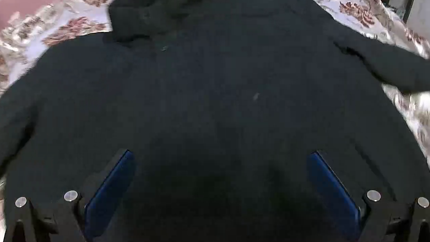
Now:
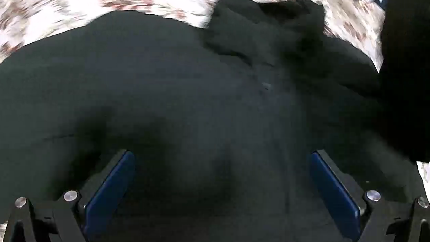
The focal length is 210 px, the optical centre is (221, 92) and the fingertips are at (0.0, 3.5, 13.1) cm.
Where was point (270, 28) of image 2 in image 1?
[156, 4]
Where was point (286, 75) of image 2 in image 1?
[178, 33]
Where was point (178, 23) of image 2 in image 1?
[93, 35]
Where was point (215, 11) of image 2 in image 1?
[112, 15]
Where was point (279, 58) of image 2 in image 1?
[170, 22]
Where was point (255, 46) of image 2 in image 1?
[147, 23]
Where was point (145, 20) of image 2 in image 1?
[68, 44]
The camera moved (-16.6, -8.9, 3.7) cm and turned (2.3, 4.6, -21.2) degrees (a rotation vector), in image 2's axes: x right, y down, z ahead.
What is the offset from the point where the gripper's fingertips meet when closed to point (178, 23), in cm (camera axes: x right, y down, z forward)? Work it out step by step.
In image 1: (93, 35)
Lens distortion: too large to triangulate
Depth by eye ≈ 31.0 cm
Right of the camera ≈ -6.6 cm
Down from the camera ≈ -10.8 cm
Offset = (right, down, depth) - fingertips = (-6.6, -10.8, 31.0) - (0.0, 3.5, 13.1) = (-6.6, -14.3, 17.9) cm
Is that point where the fingertips would close? no
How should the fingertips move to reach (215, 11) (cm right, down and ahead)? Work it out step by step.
In image 1: (112, 15)
Lens distortion: too large to triangulate
Depth by eye ≈ 31.1 cm
Right of the camera ≈ -1.0 cm
Down from the camera ≈ -12.7 cm
Offset = (right, down, depth) - fingertips = (-1.0, -12.7, 31.1) - (0.0, 3.5, 13.1) = (-1.0, -16.2, 18.0) cm
Is that point where the fingertips would close? no
